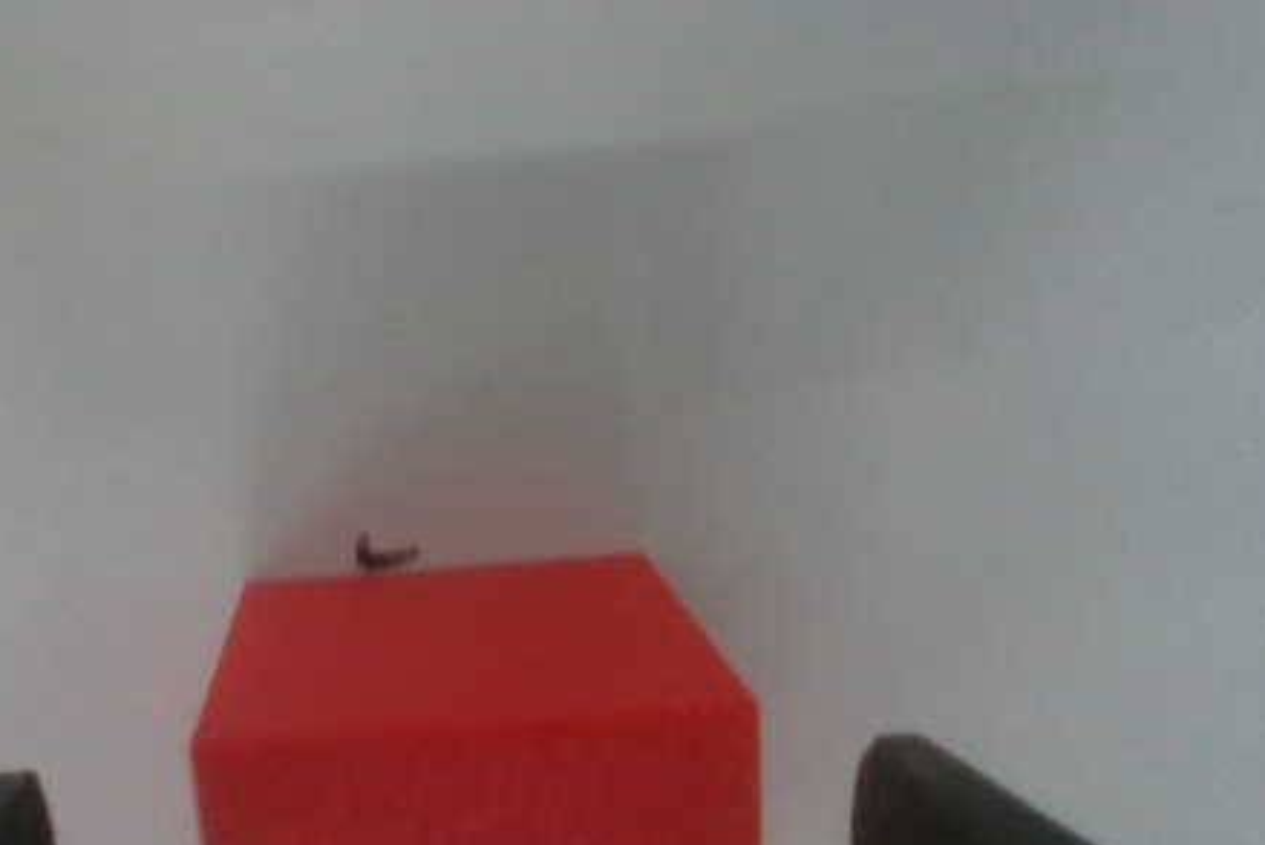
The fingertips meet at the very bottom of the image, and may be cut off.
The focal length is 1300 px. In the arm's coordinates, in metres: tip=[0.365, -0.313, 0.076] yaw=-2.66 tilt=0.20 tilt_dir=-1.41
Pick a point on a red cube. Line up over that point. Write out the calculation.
Red cube: pixel (476, 794)
Going straight down, the gripper lands at: (484, 839)
Gap right in the image ≈ -0.001 m
Gap up in the image ≈ 0.007 m
Image right, in the arm's axes = (cos(yaw), sin(yaw)) = (cos(-2.66), sin(-2.66)) = (-0.886, -0.463)
Image up, in the arm's axes = (-sin(yaw), cos(yaw)) = (0.463, -0.886)
Move = gap right × image right + gap up × image up = -0.001 × (-0.886, -0.463) + 0.007 × (0.463, -0.886) = (0.004, -0.006) m
New position = tip + move = (0.365, -0.313) + (0.004, -0.006) = (0.369, -0.319) m
Length of the move = √(0.004² + (-0.006)²) = 0.007 m
Already lined up (within 0.02 m)? 0.007 < 0.02, so yes
